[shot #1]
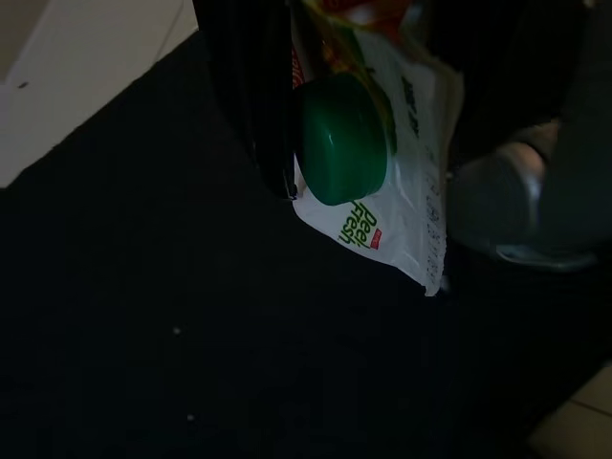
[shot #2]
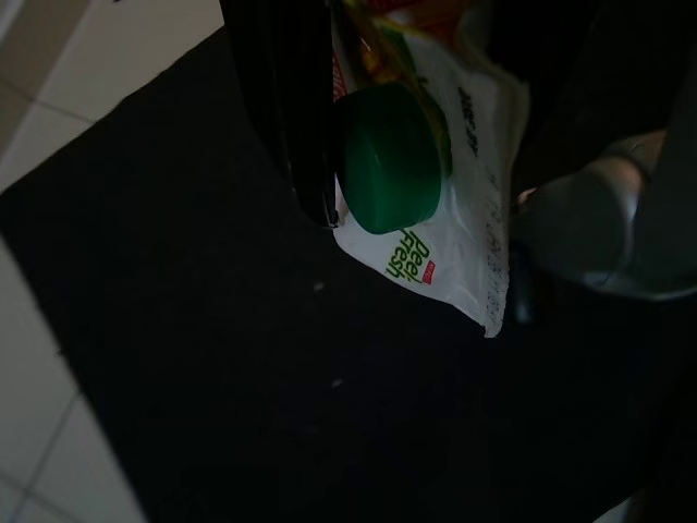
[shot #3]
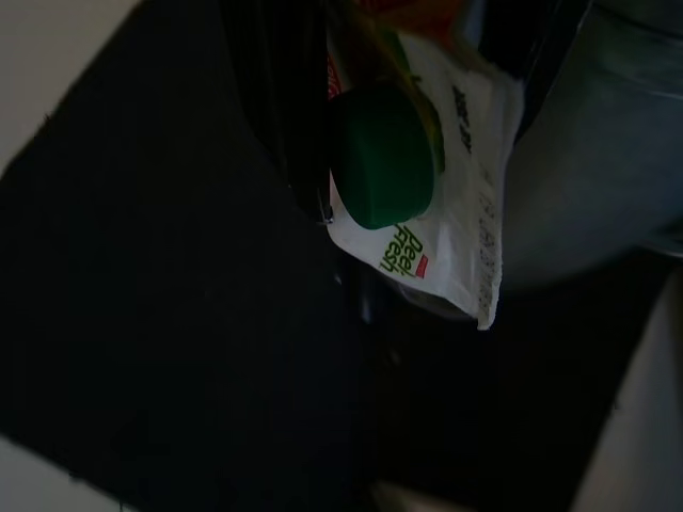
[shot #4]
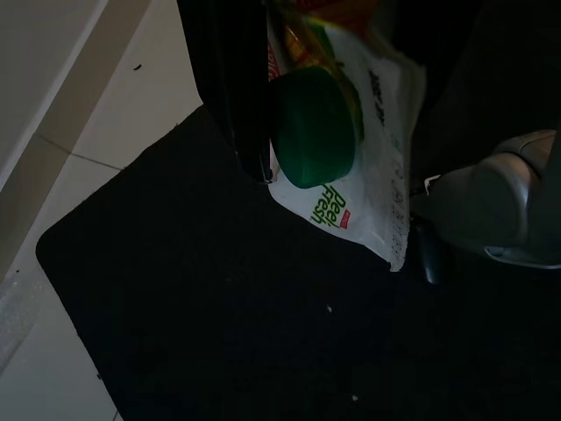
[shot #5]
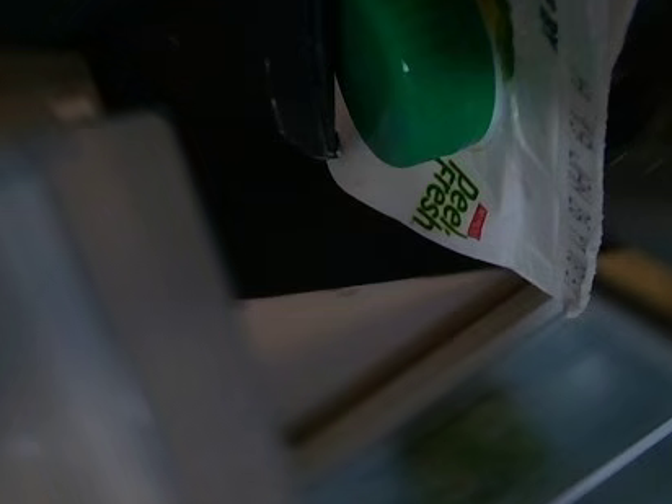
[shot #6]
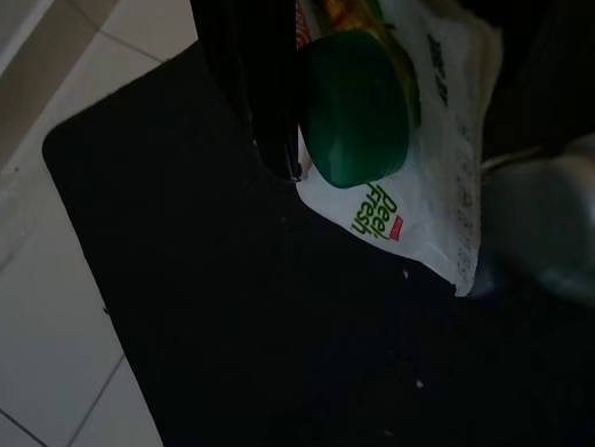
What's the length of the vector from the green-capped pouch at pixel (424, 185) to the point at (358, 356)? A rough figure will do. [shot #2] 48 cm.
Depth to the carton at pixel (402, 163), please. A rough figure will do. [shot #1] 8 cm.
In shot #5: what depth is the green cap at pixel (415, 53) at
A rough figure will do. 7 cm.
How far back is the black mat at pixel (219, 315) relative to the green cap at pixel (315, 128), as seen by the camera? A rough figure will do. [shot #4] 51 cm.
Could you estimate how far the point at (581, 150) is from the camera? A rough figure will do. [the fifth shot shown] 7 cm.
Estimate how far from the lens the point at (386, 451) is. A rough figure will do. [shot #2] 52 cm.
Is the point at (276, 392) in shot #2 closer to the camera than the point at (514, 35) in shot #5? No.
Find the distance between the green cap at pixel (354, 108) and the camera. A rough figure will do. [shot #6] 8 cm.
